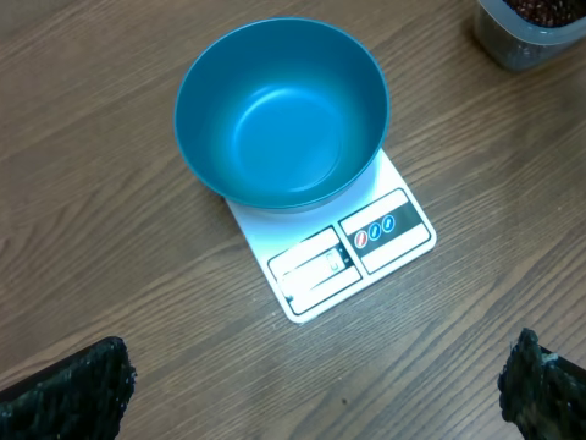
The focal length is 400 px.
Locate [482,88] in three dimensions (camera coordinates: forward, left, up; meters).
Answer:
(0.402, -0.200, 0.139)

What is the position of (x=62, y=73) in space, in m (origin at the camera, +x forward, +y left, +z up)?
(0.472, 0.261, 0.167)

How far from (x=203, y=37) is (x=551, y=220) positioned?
0.420 meters

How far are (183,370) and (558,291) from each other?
1.110ft

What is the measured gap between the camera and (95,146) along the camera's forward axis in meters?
0.437

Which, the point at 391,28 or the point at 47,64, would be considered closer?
the point at 391,28

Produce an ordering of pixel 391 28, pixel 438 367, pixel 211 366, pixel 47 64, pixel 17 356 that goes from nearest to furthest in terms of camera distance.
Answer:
pixel 438 367 → pixel 211 366 → pixel 17 356 → pixel 391 28 → pixel 47 64

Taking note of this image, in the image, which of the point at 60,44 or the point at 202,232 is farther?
the point at 60,44

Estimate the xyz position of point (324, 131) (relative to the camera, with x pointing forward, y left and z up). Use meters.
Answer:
(0.367, -0.029, 0.082)

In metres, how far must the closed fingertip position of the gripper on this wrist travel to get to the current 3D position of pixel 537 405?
0.048

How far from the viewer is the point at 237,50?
1.125 feet

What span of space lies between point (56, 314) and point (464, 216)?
39.2 centimetres

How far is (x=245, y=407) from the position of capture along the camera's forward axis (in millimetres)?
337

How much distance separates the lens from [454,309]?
340mm

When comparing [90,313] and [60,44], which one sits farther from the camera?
[60,44]

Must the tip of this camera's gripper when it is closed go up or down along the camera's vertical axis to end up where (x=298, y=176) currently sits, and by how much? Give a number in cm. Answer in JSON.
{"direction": "up", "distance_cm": 7.3}

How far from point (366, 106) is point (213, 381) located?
270mm

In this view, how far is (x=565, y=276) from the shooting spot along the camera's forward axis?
33.5 cm

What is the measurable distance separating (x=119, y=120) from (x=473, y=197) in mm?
378

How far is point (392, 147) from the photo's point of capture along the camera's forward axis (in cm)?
39.4

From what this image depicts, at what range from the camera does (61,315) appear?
0.383 meters

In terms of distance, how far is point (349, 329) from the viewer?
13.61 inches

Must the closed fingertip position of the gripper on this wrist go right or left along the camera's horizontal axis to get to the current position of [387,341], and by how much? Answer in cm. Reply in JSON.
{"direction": "right", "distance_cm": 7.6}

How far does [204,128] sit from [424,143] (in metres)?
0.212

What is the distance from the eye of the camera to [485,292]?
1.117 ft

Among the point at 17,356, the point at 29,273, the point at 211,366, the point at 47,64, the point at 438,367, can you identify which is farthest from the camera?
the point at 47,64

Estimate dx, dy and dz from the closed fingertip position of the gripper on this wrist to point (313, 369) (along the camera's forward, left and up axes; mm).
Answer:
(245, -11, -95)
